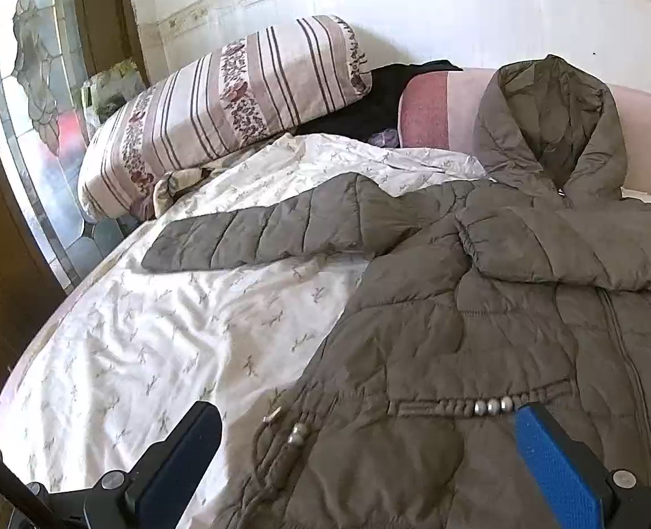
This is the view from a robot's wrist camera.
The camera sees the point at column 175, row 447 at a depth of 7.9 cm.
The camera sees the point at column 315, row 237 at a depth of 41.0 cm.
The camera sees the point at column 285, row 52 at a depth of 64.6 cm.
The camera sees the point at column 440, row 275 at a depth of 32.2 cm.
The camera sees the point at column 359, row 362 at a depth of 25.5 cm.
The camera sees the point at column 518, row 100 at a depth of 48.1 cm.
